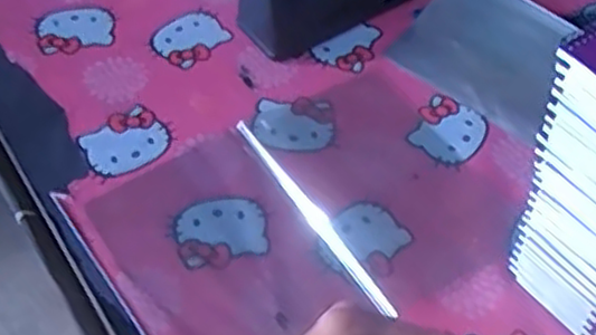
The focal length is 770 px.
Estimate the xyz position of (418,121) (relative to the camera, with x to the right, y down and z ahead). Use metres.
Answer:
(0.124, -0.048, 0.780)

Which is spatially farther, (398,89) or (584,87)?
(398,89)

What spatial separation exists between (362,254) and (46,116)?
34.6 centimetres

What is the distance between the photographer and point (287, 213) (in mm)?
703

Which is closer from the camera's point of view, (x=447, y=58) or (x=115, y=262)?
(x=115, y=262)

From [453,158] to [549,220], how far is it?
18.1 cm

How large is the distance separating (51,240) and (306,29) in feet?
1.092

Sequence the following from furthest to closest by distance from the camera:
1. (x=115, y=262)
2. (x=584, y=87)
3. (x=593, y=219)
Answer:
(x=115, y=262), (x=593, y=219), (x=584, y=87)

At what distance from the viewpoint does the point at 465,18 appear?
868 mm

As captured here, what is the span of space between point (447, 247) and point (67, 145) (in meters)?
0.372

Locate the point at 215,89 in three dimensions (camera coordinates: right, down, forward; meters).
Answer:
(-0.085, -0.081, 0.813)

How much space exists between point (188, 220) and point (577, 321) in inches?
13.51

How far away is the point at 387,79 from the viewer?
820mm

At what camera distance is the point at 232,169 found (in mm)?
736

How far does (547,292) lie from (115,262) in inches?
14.17

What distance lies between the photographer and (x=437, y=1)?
2.877ft

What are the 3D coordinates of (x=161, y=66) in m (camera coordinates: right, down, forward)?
(-0.144, -0.109, 0.841)

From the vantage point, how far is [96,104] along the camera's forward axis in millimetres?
797

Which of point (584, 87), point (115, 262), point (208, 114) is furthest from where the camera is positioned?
point (208, 114)

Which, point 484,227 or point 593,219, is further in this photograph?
point 484,227

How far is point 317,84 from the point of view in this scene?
0.817 meters

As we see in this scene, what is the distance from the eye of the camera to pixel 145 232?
2.269ft

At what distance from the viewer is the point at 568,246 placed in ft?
1.854
